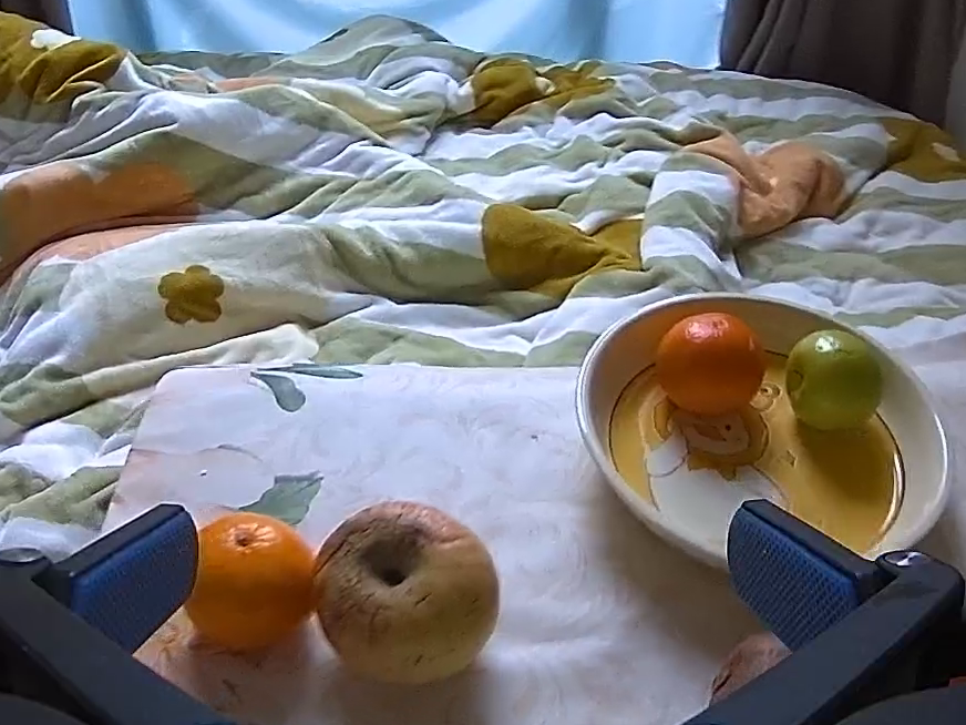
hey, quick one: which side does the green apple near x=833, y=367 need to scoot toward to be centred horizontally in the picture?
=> left
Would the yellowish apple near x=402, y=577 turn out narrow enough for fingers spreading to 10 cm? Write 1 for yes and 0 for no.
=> 1
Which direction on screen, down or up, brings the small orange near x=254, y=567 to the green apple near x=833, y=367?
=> up
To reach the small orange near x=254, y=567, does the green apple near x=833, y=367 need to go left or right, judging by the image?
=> left
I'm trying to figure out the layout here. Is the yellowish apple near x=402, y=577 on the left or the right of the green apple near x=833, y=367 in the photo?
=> left
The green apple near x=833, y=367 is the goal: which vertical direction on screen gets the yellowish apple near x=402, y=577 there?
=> up
